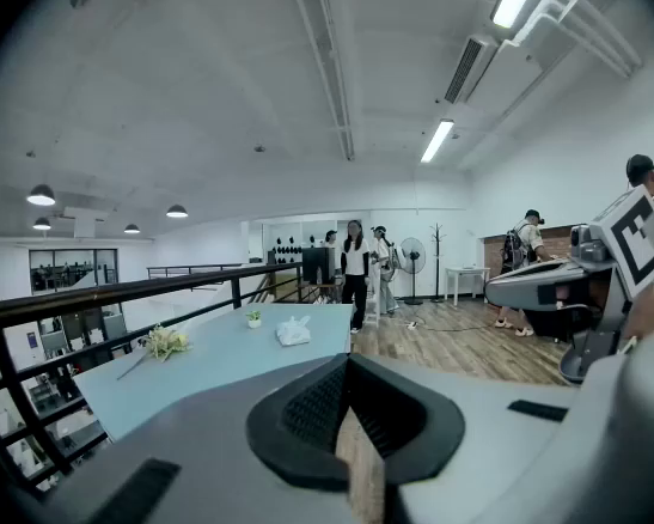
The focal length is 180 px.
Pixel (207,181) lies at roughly 4355 millimeters from the camera.
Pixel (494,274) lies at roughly 2962 millimeters from the camera.
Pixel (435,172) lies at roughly 3521 millimeters from the camera.
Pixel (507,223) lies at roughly 2386 millimeters from the camera.
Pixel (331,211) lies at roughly 4014 millimeters from the camera.
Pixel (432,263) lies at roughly 3687 millimeters from the camera.
